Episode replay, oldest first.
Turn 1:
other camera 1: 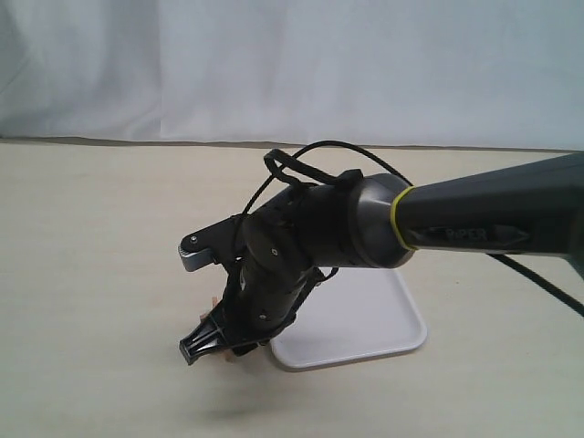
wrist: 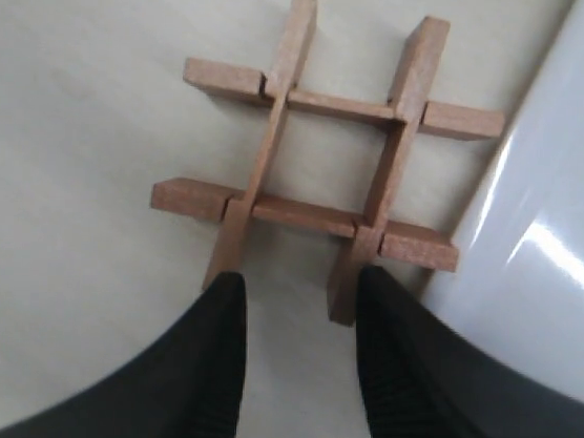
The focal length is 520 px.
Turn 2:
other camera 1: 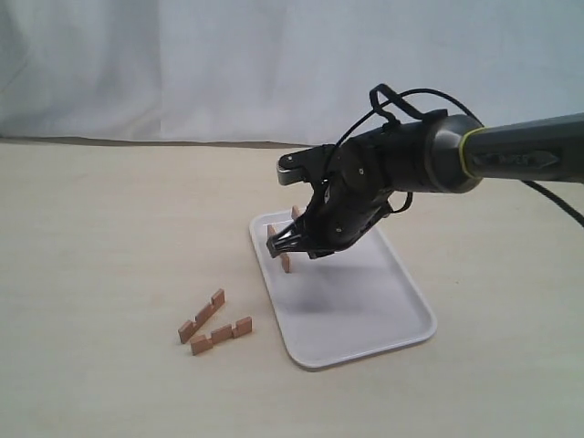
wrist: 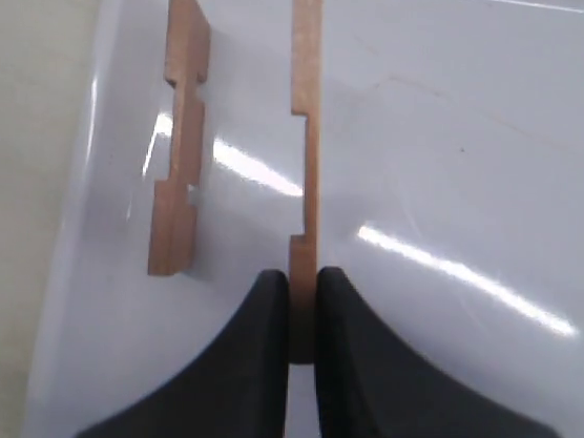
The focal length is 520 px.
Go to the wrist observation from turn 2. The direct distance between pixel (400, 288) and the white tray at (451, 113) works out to 2.3 inches.
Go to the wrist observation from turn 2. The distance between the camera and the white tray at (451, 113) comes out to 6.5 inches.
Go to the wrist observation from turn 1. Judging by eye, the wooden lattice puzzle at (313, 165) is 5.8 inches from the camera.
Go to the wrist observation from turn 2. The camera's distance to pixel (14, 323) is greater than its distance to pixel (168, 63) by 0.9 inches.
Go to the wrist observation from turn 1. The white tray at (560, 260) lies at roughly 5.9 inches from the camera.
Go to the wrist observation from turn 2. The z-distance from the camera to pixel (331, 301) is 3.9 inches.
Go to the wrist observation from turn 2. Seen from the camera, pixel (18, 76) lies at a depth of 6.4 inches.
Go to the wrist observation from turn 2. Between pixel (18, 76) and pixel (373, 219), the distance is 4.8 inches.
